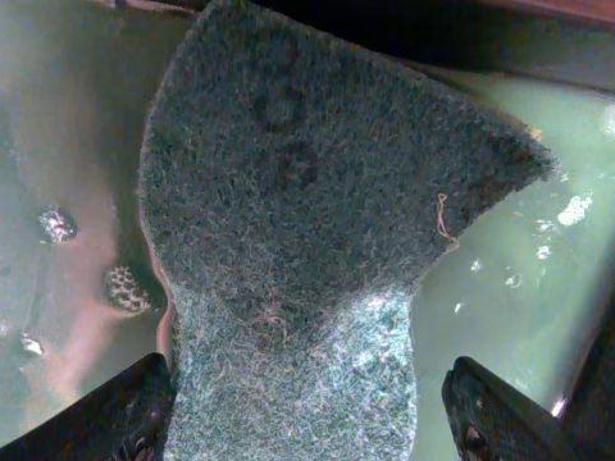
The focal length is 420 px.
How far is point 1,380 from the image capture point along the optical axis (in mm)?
110

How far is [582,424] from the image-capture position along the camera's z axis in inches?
4.93

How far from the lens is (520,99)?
3.82 inches

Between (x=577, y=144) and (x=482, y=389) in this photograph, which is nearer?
(x=482, y=389)

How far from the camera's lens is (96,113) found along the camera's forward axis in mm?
89

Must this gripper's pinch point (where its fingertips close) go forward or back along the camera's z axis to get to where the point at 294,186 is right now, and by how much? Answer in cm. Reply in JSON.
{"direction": "back", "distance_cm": 2.4}

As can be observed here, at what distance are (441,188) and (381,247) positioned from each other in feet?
0.050

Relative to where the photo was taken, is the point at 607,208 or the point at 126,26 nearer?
the point at 126,26

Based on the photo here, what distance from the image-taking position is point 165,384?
92 mm

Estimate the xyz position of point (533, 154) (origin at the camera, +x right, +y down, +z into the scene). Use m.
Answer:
(0.040, -0.014, 0.074)

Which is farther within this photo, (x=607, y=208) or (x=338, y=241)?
(x=607, y=208)

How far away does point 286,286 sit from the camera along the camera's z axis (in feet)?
0.258

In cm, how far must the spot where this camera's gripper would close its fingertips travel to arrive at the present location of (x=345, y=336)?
1.7

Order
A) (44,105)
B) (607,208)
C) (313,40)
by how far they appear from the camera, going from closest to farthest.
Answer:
1. (313,40)
2. (44,105)
3. (607,208)

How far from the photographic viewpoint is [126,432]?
0.075m

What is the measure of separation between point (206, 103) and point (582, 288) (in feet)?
0.383

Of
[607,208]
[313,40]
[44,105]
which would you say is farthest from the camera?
[607,208]

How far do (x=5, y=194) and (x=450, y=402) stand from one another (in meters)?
0.112

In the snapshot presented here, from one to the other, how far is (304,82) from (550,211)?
0.081m

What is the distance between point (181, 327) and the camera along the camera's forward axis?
86 mm

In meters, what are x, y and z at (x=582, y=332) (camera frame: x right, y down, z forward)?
(0.083, 0.031, 0.125)

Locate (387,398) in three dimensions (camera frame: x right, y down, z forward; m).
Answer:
(0.019, 0.039, 0.096)

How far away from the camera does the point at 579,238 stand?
0.376 feet

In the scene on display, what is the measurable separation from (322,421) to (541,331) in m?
0.075

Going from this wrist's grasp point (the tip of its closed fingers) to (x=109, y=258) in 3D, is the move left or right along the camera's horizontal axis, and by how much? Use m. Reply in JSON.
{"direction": "left", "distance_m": 0.047}

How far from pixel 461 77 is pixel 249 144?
0.054 m

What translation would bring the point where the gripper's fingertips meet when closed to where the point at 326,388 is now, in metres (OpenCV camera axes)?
(0.005, 0.001, -0.004)
